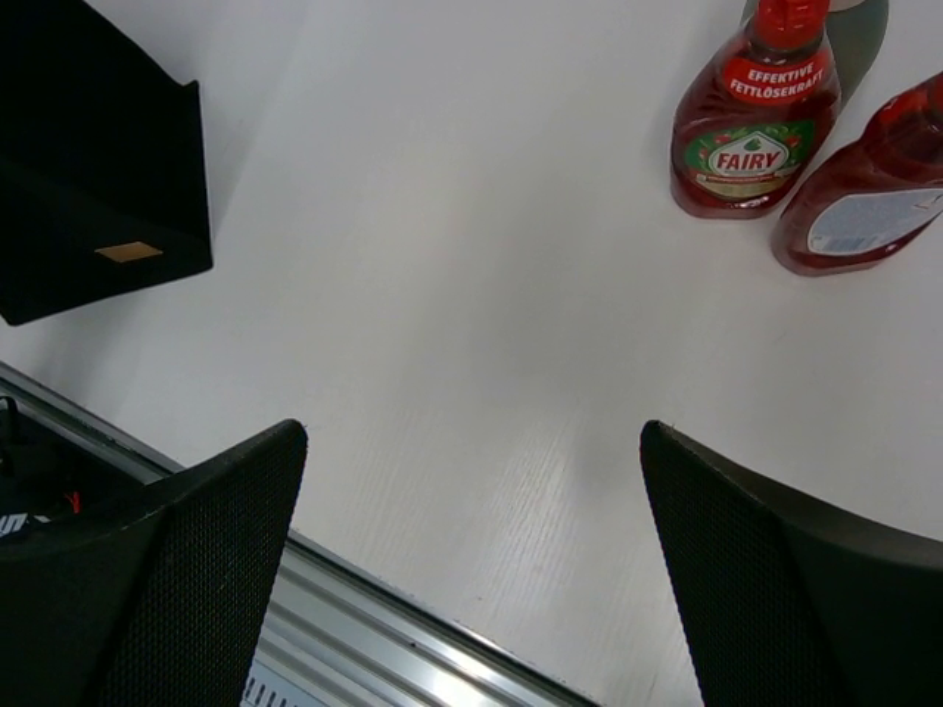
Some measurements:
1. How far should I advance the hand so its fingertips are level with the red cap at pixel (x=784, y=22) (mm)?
195 mm
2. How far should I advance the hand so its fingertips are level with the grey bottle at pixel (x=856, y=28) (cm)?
25.6 cm
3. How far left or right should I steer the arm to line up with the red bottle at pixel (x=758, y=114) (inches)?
6.0 in to the right
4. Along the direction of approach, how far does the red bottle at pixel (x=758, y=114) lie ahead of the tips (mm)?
213 mm
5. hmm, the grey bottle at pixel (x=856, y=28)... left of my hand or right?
Right
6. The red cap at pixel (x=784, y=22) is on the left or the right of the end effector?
Right
